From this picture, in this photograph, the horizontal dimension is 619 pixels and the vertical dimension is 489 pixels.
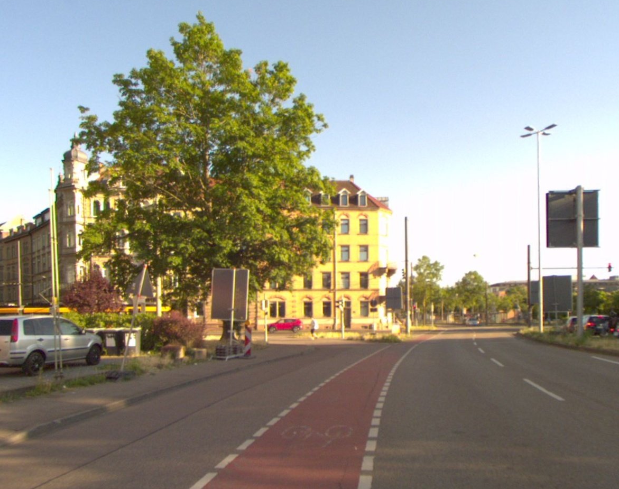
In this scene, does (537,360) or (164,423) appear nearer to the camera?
(164,423)

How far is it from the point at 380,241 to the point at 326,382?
50.1 metres

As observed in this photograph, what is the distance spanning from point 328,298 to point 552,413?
2062 inches

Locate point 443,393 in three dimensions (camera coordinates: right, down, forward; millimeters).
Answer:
(2851, 3169, 9857)

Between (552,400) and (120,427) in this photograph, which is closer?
(120,427)

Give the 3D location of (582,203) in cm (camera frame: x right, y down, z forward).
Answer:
(1262, -177, 2278)

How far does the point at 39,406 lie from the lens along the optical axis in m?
8.91

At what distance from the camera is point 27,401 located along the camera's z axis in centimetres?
918

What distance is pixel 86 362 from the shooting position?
1392 cm

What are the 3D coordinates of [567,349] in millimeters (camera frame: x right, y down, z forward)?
(11062, 4528, 20008)

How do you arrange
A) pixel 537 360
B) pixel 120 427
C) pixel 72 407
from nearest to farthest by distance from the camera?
1. pixel 120 427
2. pixel 72 407
3. pixel 537 360

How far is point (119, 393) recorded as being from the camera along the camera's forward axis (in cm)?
1051

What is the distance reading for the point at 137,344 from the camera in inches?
676

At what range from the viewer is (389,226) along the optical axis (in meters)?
63.2

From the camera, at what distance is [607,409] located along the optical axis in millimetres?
7686

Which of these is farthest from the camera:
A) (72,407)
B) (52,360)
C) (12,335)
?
(52,360)

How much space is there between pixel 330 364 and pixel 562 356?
861 cm

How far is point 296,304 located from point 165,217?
34274 mm

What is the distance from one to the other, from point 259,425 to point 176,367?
27.6 ft

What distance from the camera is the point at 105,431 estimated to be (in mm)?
7521

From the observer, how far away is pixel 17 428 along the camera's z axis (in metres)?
7.30

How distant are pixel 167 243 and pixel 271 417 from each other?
1591 centimetres

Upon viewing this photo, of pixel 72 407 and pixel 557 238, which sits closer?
pixel 72 407
